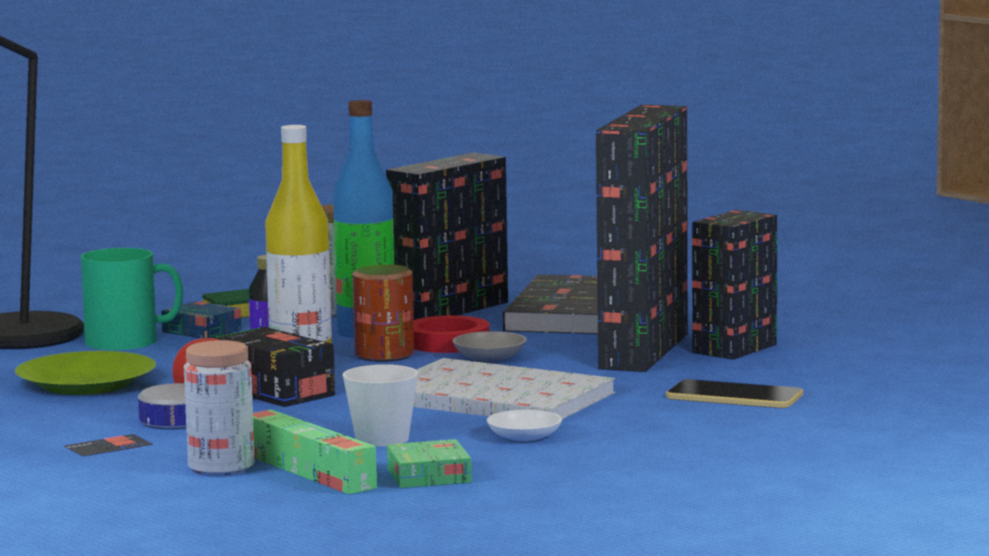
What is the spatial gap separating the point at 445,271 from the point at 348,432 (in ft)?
1.90

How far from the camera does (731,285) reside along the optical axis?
3.56 meters

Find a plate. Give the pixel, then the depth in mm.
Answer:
(85, 371), 3557 mm

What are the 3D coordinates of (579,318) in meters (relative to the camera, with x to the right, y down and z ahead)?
(0.110, 0.052, 3.727)

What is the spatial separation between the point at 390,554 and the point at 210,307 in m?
1.02

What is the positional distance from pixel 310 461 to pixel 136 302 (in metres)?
0.68

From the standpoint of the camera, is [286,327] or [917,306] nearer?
[286,327]

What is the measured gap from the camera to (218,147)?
520.3 centimetres

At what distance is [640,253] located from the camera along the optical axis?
349.2cm

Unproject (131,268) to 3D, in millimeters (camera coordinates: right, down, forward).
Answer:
(-459, -12, 3669)

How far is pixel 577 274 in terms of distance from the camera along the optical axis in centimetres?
408.6

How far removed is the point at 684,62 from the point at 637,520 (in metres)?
3.35

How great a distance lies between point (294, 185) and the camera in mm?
3504

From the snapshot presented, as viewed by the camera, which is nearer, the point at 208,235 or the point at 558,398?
the point at 558,398

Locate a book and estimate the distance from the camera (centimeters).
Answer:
(505,388), 338.4 centimeters

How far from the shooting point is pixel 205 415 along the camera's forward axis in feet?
10.13

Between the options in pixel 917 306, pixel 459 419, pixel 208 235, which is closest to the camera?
pixel 459 419

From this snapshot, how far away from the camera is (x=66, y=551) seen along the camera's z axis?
285.1 centimetres

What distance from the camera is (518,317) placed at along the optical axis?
3.74m
